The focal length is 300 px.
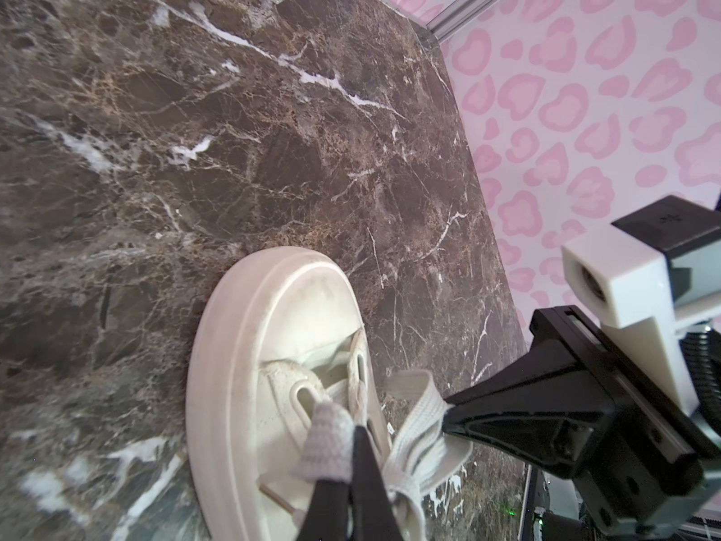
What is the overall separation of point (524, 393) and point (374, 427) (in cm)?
8.5

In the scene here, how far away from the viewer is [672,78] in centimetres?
48.3

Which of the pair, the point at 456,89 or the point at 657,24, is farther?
the point at 456,89

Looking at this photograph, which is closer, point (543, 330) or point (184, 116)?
point (184, 116)

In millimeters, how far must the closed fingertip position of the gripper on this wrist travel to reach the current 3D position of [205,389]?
77

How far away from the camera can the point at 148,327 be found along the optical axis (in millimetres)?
137

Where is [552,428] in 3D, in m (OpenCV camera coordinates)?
(0.108, 0.083, 0.176)

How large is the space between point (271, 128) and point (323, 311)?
13.7cm

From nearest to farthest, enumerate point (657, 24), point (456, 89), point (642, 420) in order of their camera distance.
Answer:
point (642, 420) < point (657, 24) < point (456, 89)

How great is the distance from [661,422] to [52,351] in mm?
264

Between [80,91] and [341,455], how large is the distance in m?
0.18

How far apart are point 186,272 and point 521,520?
553mm

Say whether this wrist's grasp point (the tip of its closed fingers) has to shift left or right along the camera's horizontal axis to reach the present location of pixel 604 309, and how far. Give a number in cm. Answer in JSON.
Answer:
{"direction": "right", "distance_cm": 11.0}

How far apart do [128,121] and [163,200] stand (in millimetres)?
39

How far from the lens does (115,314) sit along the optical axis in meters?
0.13

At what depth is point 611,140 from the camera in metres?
0.54

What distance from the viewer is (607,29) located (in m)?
0.50

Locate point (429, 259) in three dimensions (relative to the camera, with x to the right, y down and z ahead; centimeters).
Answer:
(8.3, -1.3, 37.6)

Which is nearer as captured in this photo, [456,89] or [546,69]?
[546,69]

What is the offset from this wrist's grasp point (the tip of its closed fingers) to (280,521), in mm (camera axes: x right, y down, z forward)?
(-29, 48, 32)

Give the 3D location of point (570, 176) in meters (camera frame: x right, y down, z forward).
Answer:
(0.389, -0.164, 0.583)

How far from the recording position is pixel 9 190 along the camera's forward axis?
10.9 centimetres

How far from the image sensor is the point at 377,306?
0.904ft

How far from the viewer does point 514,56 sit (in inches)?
22.38

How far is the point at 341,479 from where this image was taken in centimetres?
7.2

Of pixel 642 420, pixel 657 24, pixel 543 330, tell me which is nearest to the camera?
pixel 642 420

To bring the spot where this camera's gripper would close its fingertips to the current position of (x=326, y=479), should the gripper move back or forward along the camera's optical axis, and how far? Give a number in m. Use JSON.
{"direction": "back", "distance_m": 0.022}
